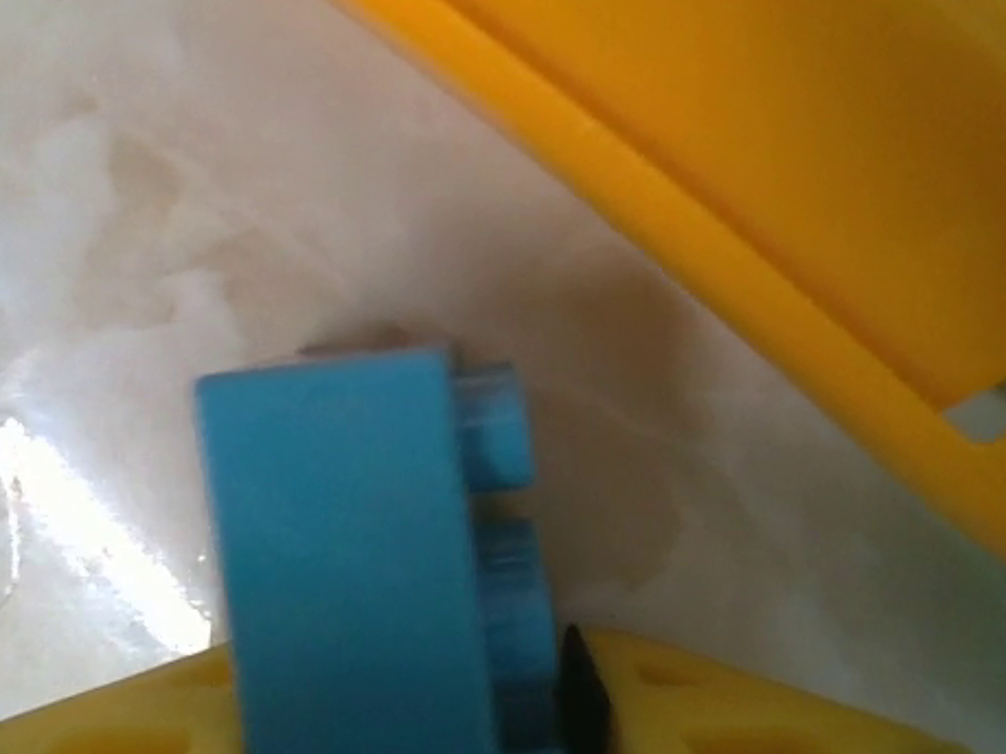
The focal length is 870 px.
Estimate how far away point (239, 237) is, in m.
0.096
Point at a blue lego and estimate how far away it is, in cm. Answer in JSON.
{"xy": [393, 627], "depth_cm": 6.3}
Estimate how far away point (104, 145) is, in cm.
9.7
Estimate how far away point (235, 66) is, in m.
0.095
